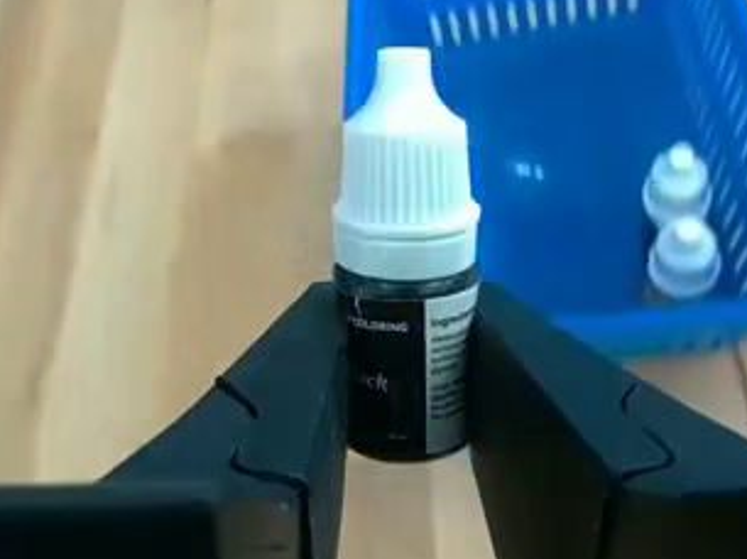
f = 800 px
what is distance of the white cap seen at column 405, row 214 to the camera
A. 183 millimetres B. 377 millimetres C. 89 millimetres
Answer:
C
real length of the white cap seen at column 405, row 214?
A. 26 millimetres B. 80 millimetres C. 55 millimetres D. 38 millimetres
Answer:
A
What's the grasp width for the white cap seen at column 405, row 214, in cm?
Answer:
1.4 centimetres
